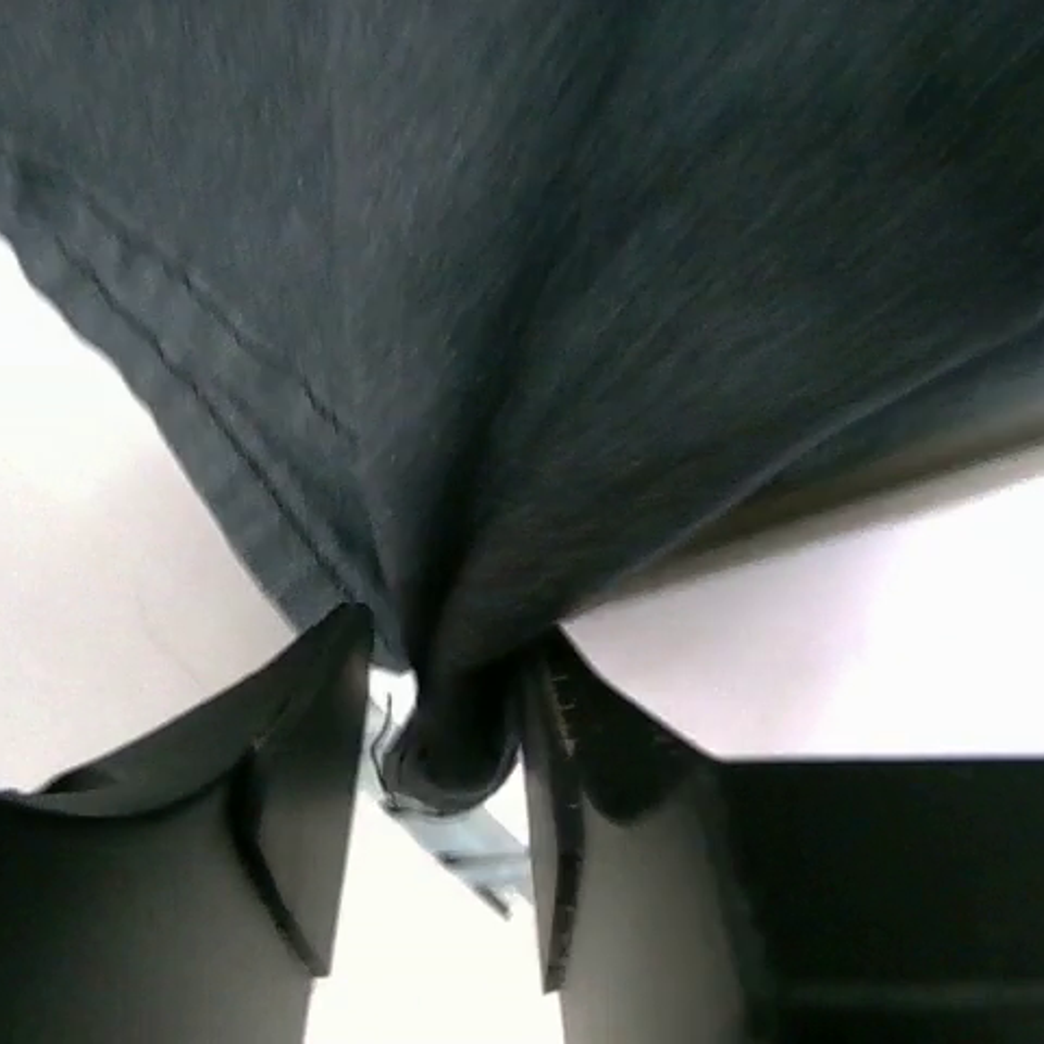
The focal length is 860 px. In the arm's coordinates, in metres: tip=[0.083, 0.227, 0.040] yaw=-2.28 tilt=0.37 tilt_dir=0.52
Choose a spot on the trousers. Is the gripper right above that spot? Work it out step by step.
Trousers: pixel (555, 283)
Spot straight below the gripper: (497, 515)
Offset right in the picture ≈ 0.011 m
Offset up in the picture ≈ 0.055 m
Picture right, in the arm's axes = (cos(yaw), sin(yaw)) = (cos(-2.28), sin(-2.28)) = (-0.651, -0.759)
Picture up, in the arm's axes = (-sin(yaw), cos(yaw)) = (0.759, -0.651)
Move = offset right × picture right + offset up × picture up = 0.011 × (-0.651, -0.759) + 0.055 × (0.759, -0.651) = (0.035, -0.044) m
Goal = tip + move = (0.083, 0.227) + (0.035, -0.044) = (0.118, 0.183) m
Distance to move = √(0.035² + (-0.044)²) = 0.056 m
Lined up (within 0.02 m)? 0.056 ≥ 0.02, so no
